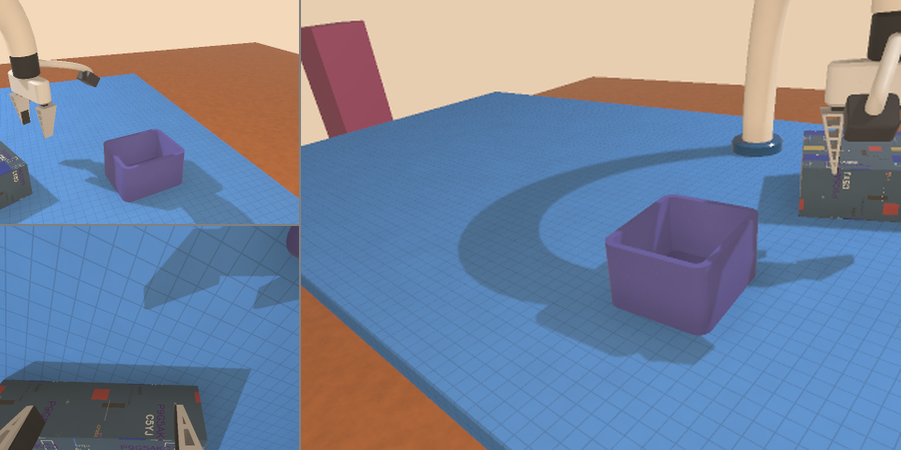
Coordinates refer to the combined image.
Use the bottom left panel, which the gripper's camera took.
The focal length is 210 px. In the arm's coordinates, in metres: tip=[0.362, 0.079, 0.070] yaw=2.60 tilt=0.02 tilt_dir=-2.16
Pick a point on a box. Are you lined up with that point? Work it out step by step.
Box: at (98, 439)
Going straight down, the gripper lands at: (127, 336)
Error right in the picture ≈ -0.023 m
Error up in the picture ≈ -0.063 m
Picture right, in the arm's axes = (cos(yaw), sin(yaw)) = (cos(2.60), sin(2.60)) = (-0.857, 0.516)
Picture up, in the arm's axes = (-sin(yaw), cos(yaw)) = (-0.516, -0.857)
Move = error right × picture right + error up × picture up = -0.023 × (-0.857, 0.516) + (-0.063) × (-0.516, -0.857) = (0.052, 0.042) m
New position = tip + move = (0.362, 0.079) + (0.052, 0.042) = (0.414, 0.121) m
Length of the move = √(0.052² + 0.042²) = 0.067 m
Lined up (within 0.02 m)? 0.067 ≥ 0.02, so no
